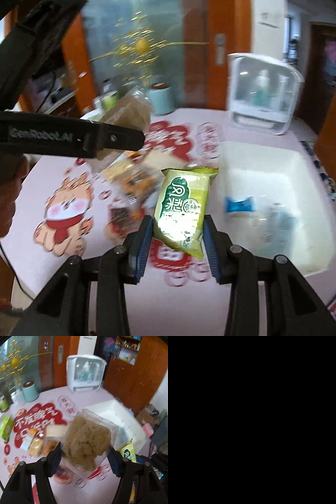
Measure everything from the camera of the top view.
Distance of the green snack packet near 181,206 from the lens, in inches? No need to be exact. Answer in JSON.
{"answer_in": 5}
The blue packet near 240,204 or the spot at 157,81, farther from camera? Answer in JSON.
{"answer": "spot at 157,81"}
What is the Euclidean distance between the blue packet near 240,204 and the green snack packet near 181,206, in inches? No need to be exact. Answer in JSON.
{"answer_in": 10}
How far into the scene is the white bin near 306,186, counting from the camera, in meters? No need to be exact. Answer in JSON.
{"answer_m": 0.28}
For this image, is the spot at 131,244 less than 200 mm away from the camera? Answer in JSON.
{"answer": true}
